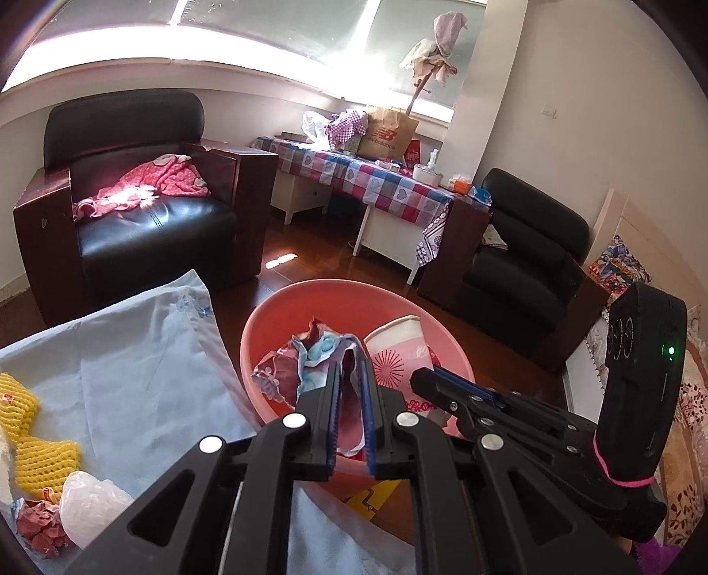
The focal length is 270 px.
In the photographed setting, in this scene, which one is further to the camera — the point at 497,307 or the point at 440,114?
the point at 440,114

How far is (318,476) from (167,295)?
0.888 ft

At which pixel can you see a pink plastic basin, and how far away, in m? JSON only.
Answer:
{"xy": [266, 318], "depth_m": 0.249}

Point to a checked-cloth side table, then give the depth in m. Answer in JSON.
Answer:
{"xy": [355, 176], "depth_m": 1.306}

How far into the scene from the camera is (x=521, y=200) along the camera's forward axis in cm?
132.3

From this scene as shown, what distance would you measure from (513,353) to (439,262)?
0.616m

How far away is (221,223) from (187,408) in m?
0.764

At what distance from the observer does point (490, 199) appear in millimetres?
1348

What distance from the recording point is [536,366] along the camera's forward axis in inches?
45.79

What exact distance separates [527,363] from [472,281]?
0.542 metres

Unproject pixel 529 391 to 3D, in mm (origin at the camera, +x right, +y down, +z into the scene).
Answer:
(810, 416, 1003)

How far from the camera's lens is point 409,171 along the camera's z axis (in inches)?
55.37

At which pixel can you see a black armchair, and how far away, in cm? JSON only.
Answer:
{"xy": [145, 208], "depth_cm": 67.0}

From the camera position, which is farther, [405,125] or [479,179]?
[479,179]

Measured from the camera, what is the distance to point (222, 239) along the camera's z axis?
83.1cm

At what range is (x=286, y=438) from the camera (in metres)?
0.068

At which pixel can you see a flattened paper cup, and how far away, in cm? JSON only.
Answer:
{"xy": [399, 349], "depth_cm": 18.3}

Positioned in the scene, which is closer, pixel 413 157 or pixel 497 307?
pixel 497 307

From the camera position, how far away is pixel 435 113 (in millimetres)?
1515

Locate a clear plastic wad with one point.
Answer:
(93, 499)

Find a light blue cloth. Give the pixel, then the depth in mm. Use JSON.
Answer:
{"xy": [133, 354], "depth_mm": 194}

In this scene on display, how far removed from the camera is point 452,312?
1310 mm

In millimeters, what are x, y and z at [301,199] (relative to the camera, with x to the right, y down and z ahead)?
(-331, -654, 1668)
